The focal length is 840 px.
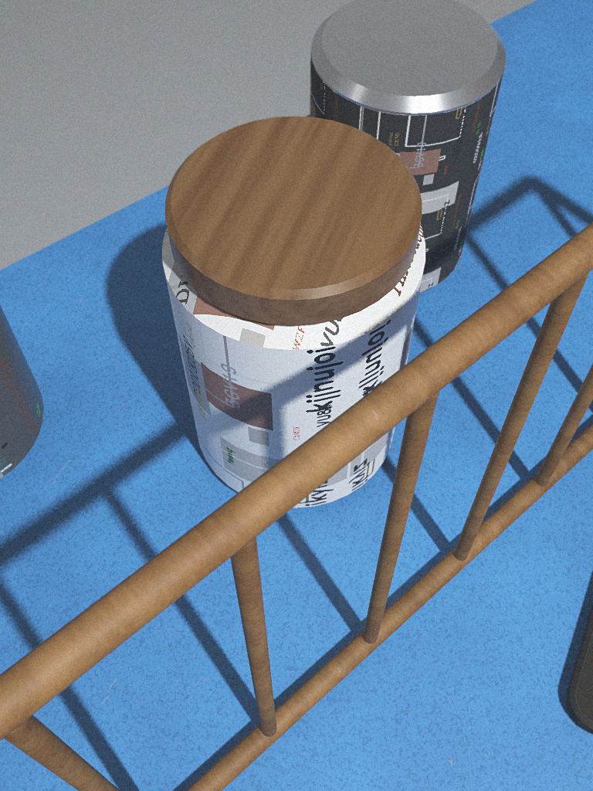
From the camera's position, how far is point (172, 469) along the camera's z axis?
340 millimetres

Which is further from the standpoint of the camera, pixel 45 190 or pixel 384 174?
pixel 45 190

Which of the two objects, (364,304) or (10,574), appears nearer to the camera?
(364,304)

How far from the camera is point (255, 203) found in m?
0.242

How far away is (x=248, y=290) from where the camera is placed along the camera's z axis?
225 millimetres

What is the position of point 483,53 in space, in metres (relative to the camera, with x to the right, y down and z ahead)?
(0.070, -0.127, 0.311)

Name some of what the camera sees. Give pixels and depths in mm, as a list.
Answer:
- can (416, 101): 298 mm

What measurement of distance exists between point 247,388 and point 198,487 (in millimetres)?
89

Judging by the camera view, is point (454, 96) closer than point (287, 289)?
No

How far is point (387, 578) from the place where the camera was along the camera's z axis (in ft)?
0.788

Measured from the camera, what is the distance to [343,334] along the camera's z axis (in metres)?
0.239

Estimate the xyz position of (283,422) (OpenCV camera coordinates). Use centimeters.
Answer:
(-0.4, 0.9, 27.1)

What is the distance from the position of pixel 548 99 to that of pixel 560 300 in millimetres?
328

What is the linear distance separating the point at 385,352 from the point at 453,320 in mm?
133

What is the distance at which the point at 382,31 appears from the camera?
319mm

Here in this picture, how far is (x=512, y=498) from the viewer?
0.323 m

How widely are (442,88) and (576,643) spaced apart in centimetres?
20.5

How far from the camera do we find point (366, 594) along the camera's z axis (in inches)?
12.22
